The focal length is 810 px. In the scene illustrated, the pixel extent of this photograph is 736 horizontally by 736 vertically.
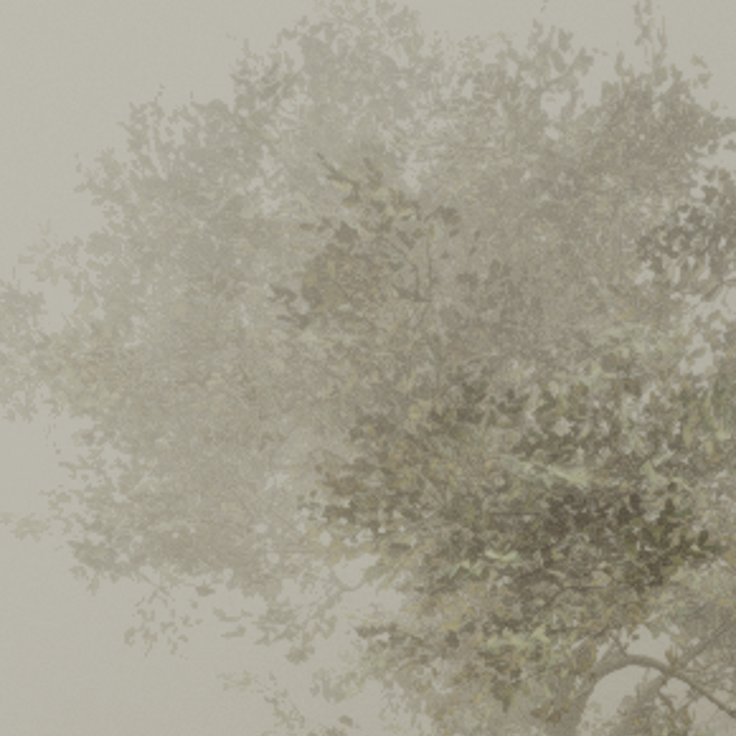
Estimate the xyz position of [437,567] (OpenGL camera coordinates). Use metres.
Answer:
(0.82, -2.25, -8.84)

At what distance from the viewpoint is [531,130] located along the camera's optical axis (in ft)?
39.1

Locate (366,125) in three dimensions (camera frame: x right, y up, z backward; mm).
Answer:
(135, 3416, -12847)

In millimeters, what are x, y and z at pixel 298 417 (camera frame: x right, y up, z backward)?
(-884, -776, -11815)

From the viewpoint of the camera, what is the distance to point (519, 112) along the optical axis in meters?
10.8

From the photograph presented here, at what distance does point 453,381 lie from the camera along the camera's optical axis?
27.1 feet

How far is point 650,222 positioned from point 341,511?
18.6 feet

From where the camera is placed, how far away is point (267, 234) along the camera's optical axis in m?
11.4

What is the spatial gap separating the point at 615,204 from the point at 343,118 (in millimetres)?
5007

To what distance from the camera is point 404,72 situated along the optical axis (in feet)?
40.5

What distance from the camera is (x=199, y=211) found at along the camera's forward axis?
477 inches

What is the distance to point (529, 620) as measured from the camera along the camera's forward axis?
718 centimetres

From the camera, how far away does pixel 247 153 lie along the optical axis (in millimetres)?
10666

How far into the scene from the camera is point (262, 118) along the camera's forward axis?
10513 millimetres
